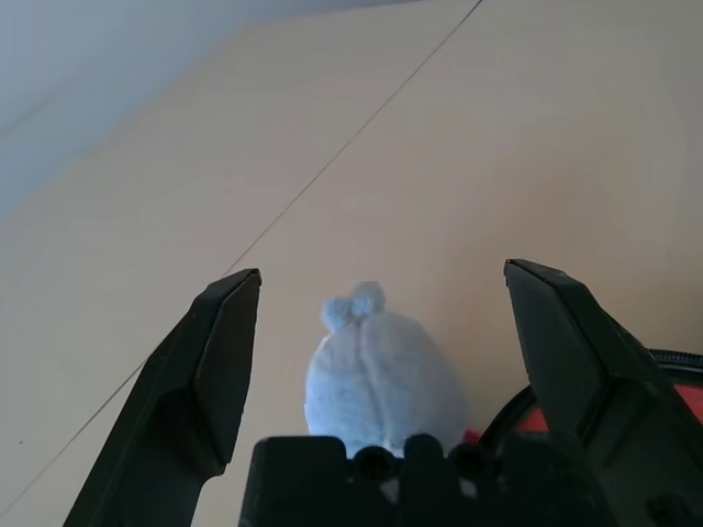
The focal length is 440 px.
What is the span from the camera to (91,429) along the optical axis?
1.042 feet

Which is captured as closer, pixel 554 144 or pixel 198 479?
pixel 198 479

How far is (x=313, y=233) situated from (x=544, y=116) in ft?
0.74

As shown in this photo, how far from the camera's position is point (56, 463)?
30.8cm

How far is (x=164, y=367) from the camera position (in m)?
0.08

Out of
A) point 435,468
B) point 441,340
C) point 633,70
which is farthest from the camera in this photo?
point 633,70

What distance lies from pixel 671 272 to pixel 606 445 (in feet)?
0.71

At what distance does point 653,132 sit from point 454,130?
0.16m

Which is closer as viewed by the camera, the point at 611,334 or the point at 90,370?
the point at 611,334

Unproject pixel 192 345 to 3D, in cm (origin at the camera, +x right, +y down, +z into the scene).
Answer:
(-3.1, 1.6, 8.6)

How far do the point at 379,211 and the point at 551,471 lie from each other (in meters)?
0.32

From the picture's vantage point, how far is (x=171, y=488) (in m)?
0.08

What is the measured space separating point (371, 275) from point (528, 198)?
0.13 meters

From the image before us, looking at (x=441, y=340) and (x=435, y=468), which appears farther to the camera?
(x=441, y=340)

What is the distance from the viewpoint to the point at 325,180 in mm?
431

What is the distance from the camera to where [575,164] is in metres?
0.33

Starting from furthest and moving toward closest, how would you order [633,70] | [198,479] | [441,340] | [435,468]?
[633,70], [441,340], [198,479], [435,468]

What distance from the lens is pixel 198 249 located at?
429mm

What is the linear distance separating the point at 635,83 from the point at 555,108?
0.211 ft

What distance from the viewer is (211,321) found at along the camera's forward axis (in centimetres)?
9.3

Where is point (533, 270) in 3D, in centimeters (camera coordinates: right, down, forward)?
(4.6, 0.1, 11.0)

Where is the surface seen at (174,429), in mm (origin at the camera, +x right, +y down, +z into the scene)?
(-32, 30, 78)

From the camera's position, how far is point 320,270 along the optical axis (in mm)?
348
